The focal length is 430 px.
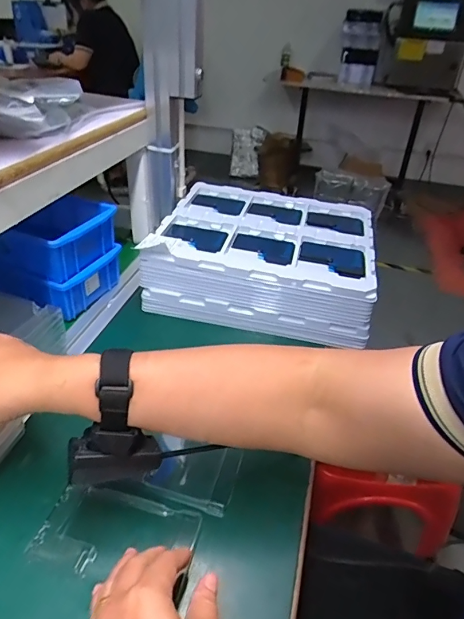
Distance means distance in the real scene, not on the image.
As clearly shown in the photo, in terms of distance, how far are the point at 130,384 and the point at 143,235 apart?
49.9 centimetres

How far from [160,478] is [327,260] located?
36.8cm

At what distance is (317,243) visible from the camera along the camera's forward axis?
0.650 metres

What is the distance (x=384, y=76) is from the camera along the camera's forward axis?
2.228 metres

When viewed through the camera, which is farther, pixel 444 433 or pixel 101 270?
pixel 101 270

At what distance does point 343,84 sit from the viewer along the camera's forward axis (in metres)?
2.435

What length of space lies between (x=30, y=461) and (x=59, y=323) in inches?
6.03

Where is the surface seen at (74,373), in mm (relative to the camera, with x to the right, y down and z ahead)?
(-118, 48, 325)

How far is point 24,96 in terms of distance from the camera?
45.1cm

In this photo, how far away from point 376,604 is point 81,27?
285.4cm

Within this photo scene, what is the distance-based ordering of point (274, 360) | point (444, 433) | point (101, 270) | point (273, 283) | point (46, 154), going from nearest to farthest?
point (444, 433) < point (274, 360) < point (46, 154) < point (273, 283) < point (101, 270)

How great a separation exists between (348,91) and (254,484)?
2548 mm

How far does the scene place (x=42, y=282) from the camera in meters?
0.558

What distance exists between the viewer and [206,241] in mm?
687

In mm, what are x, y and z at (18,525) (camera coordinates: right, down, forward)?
(-180, 182, 366)

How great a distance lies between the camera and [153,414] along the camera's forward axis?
0.335 meters

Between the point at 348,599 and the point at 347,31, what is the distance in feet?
7.773

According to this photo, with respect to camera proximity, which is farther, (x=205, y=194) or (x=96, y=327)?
(x=205, y=194)

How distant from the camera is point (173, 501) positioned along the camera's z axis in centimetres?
39.1

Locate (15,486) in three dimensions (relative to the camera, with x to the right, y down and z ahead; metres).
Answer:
(-0.197, 0.161, 0.395)

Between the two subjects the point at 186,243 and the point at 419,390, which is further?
the point at 186,243

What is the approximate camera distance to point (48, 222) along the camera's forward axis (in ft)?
2.112

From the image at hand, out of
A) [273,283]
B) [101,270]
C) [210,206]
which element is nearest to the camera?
[273,283]
